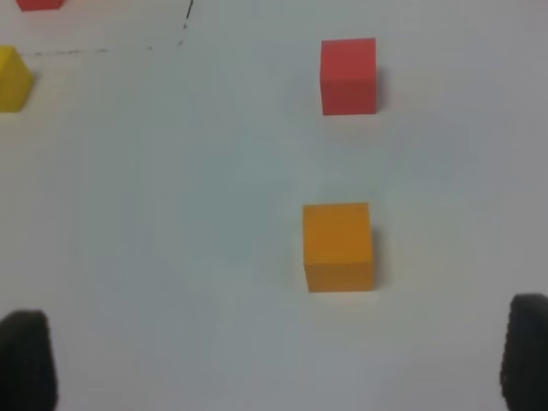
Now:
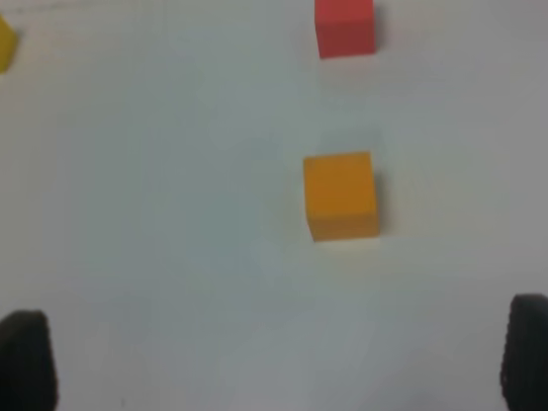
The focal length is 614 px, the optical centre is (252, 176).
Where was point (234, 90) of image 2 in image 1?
[239, 139]
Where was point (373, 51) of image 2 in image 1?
[375, 110]
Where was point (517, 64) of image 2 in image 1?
[513, 130]
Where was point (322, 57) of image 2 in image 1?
[325, 113]
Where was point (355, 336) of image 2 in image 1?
[346, 387]
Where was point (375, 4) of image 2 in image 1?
[378, 66]
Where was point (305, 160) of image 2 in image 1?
[305, 207]
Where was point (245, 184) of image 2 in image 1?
[244, 230]
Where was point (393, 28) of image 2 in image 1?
[395, 90]
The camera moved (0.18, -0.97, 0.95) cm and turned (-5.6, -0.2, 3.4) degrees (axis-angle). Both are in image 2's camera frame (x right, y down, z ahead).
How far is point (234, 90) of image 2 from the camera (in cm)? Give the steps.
Match in image 1: (239, 139)
Lens distortion: small
Corrected for the turn = (239, 139) rotated by (5.6, 0.2, -3.4) degrees = (237, 79)
Shift in y = 79 - 90 = -11 px
Pixels from centre = 79 - 176 = -97 px
Depth = (focal length · move down - pixels from centre · move ahead) / shift = (614 · (-0.97) - (-97) · 0.95) / (-11) = (-595.58 - (-92.15)) / (-11) = -503.43 / (-11) = 45.8 cm
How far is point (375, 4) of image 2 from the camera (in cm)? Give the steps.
Match in image 1: (378, 66)
Lens distortion: small
Corrected for the turn = (378, 66) rotated by (5.6, 0.2, -3.4) degrees = (374, -5)
Shift in y = -5 - 4 = -9 px, too small to triangulate
Depth by eye ≈ 47.3 cm
